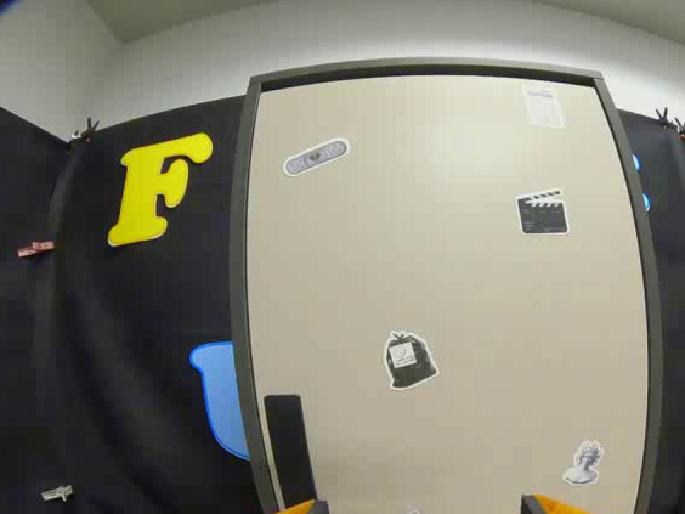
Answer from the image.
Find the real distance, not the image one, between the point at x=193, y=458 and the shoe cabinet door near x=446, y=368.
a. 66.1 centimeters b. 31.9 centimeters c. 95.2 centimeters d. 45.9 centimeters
a
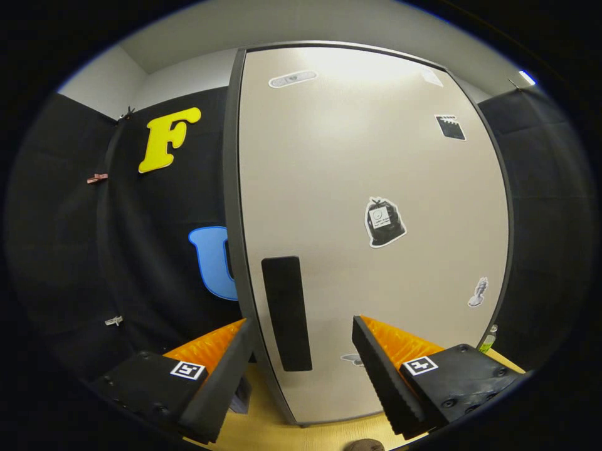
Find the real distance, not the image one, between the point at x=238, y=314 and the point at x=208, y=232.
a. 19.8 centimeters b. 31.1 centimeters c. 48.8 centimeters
b
